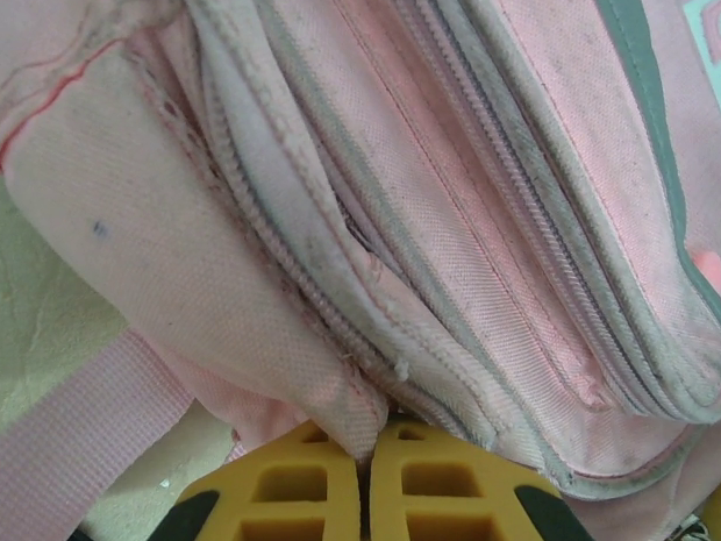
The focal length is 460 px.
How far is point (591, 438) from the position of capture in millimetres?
121

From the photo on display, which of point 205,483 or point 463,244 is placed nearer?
point 205,483

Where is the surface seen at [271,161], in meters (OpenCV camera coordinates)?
(-0.013, -0.016, 0.067)

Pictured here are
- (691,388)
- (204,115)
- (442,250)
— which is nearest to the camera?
(204,115)

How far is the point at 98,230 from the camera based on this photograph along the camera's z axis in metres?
0.071

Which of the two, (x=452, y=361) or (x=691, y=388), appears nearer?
(x=452, y=361)

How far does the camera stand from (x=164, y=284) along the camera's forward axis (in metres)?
0.072

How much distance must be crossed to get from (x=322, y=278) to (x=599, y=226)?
0.066 m

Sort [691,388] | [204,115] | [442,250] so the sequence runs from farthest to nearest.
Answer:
[691,388] → [442,250] → [204,115]

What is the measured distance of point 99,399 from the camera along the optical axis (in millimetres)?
103

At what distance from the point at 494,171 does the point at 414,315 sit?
38 mm

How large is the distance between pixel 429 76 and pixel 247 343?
60 mm

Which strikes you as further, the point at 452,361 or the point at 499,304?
the point at 499,304

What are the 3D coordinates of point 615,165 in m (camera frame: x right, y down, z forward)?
(0.063, -0.026, 0.111)

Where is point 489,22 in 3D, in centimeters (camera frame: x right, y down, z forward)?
(2.4, -4.5, 8.2)

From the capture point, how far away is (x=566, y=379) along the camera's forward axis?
11.4 centimetres

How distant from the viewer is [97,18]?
0.212ft

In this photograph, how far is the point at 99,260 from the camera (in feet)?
0.240

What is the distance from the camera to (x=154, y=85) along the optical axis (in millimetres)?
66

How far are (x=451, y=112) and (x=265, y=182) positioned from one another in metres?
0.044

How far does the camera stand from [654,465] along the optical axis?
13.5 centimetres

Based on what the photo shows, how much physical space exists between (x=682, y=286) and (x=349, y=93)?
0.115 meters
